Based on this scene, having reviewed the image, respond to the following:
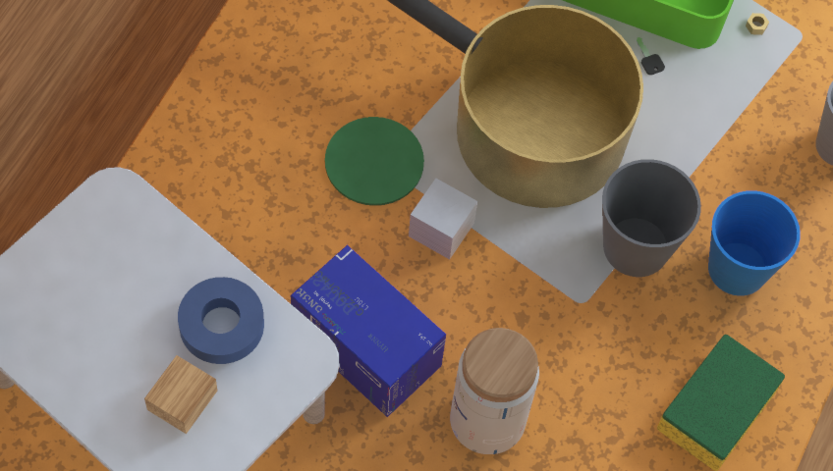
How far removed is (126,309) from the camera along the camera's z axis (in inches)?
60.21

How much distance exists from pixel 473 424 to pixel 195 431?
0.24 m

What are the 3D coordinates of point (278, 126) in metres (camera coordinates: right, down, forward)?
(-0.133, -0.106, 1.774)

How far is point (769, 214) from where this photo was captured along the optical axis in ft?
5.53

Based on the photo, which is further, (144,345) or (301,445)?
(301,445)

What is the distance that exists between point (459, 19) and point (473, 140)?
0.18m

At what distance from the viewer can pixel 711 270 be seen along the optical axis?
1707 millimetres

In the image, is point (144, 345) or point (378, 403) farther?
point (378, 403)

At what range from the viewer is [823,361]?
1.69 meters

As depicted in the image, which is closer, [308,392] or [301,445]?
[308,392]

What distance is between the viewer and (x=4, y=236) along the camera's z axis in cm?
187.1

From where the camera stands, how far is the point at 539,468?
1.63 m

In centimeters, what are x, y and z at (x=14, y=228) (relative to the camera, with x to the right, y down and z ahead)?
(-41.3, -0.8, 188.5)

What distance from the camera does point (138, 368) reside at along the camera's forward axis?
1507 mm

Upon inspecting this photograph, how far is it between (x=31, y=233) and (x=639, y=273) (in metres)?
0.56

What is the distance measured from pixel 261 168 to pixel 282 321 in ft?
0.86

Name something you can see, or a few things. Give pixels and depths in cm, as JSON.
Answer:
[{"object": "box", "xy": [371, 330], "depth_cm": 160.2}, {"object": "sponge", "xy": [720, 401], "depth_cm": 162.8}]

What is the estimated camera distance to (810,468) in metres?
2.33
